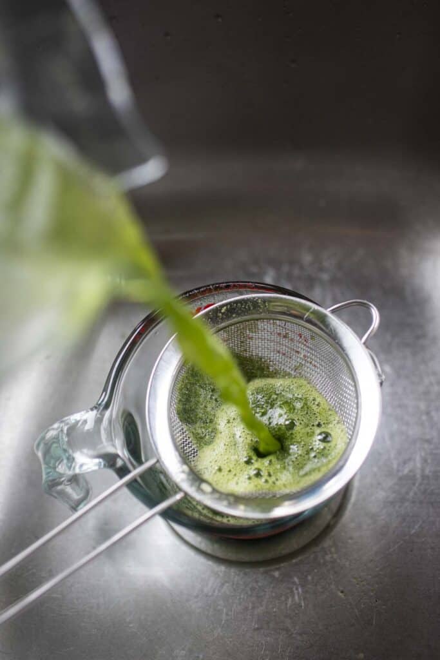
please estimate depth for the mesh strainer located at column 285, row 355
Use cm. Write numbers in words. Sixty-one centimetres
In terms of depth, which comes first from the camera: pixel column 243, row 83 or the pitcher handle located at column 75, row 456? The pitcher handle located at column 75, row 456
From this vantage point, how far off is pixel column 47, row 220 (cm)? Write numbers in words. Forty-one centimetres
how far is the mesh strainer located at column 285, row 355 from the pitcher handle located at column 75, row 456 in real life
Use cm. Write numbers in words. Fifteen centimetres
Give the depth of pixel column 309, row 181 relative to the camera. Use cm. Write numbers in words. Seventy-seven centimetres
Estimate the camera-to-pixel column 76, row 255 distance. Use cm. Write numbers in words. Forty-one centimetres
